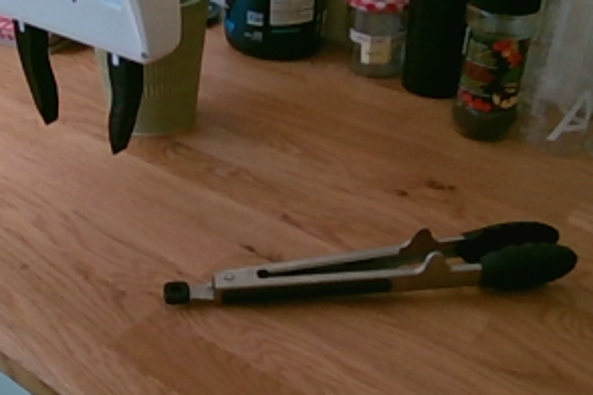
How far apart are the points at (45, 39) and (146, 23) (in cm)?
14.8
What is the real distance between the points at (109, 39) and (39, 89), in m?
0.123
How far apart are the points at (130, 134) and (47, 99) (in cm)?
9.0
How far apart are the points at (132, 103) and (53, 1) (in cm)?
10.2
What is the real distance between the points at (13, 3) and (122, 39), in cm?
12.3
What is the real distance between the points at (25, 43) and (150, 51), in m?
0.153
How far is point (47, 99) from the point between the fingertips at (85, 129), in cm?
4.5
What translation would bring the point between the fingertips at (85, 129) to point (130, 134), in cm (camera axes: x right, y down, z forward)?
4.2, 0.5, -2.5
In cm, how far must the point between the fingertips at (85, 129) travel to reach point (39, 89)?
5.3
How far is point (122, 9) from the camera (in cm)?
57.8
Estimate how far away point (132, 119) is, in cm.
66.2
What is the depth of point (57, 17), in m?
0.625
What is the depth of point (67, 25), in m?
0.622
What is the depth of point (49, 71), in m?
0.693
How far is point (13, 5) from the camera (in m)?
0.653
